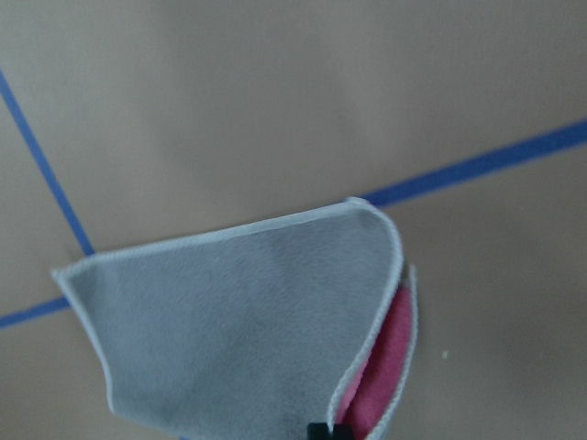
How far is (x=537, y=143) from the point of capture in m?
0.183

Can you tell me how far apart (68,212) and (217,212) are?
118 millimetres

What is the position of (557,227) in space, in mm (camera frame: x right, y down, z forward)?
(118, 4, 190)

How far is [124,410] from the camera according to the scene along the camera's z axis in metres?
0.322

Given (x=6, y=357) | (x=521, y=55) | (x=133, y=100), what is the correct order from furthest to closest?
(x=6, y=357) > (x=133, y=100) > (x=521, y=55)

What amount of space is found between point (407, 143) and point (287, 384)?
0.190m

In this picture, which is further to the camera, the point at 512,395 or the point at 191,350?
the point at 191,350

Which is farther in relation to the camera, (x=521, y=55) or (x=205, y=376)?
(x=205, y=376)

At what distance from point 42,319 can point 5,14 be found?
22.1 centimetres

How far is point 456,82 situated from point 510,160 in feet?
0.140

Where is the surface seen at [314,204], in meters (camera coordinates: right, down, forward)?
(0.011, -0.007, 0.227)

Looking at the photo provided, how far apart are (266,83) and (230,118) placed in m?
0.028

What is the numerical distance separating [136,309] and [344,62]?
21.5 centimetres

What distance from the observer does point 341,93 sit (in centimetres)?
20.5

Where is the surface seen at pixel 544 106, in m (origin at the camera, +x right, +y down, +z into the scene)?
(0.106, -0.047, 0.178)

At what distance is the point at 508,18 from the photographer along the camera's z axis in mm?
174

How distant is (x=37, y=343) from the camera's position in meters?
0.346

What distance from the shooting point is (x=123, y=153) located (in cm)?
26.1

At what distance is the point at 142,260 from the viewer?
0.919 feet

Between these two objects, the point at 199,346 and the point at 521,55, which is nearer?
the point at 521,55

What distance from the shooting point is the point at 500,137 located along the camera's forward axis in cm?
18.7

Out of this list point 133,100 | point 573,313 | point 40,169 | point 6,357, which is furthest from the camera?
point 6,357

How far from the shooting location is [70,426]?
0.365m
